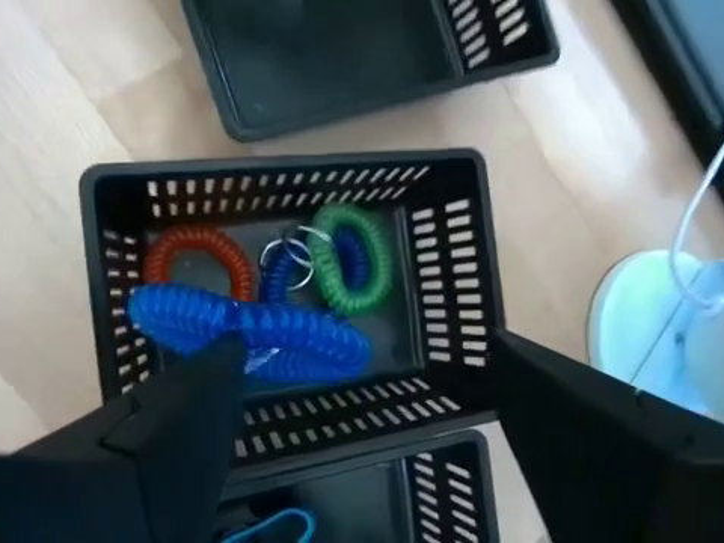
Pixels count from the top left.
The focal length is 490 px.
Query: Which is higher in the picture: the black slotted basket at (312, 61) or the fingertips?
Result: the black slotted basket at (312, 61)
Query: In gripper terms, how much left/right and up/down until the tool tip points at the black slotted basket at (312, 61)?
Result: 17 millimeters left / 67 millimeters up
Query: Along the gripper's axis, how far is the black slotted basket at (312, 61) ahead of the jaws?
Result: 165 millimeters
